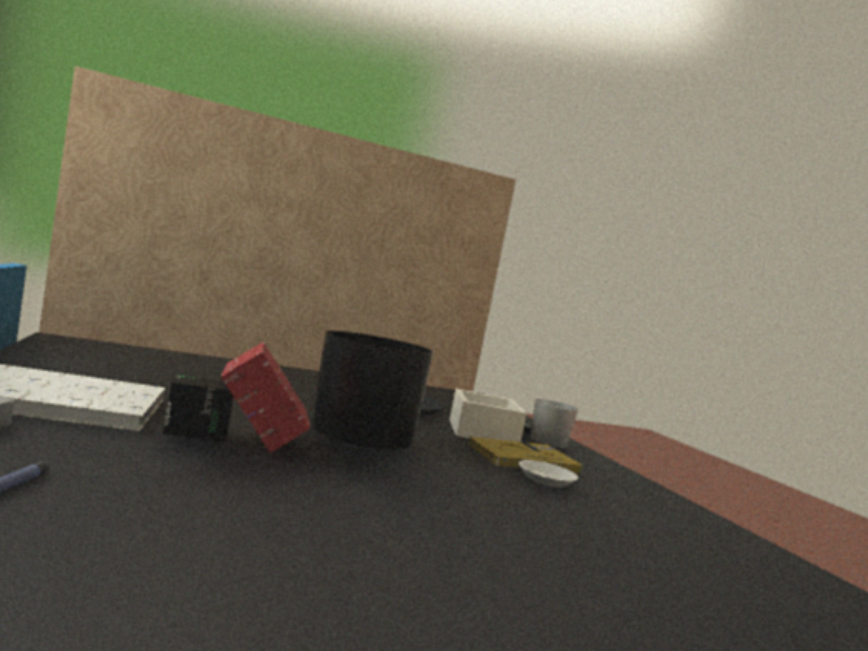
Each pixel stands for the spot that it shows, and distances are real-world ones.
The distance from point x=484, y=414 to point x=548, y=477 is 0.19 m.
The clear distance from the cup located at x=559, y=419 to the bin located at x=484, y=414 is 0.03 m.
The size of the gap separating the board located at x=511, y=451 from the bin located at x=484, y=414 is 0.01 m.
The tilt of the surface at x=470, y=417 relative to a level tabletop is 89 degrees.
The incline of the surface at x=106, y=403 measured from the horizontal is 2 degrees.
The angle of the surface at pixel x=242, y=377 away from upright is 0 degrees.
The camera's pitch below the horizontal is 3 degrees.
